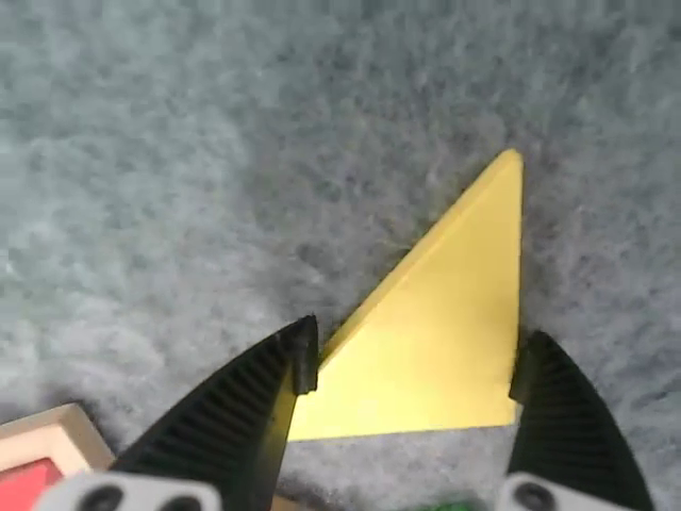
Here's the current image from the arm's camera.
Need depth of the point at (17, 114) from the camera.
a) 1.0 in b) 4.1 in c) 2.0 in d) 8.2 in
b
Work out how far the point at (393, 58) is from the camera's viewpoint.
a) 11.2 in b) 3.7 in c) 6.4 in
b
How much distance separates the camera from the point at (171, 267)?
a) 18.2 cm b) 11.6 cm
b
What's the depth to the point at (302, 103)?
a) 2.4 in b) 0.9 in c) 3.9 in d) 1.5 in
c
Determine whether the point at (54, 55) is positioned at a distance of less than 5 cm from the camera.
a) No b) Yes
a
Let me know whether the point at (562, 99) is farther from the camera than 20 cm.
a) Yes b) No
b
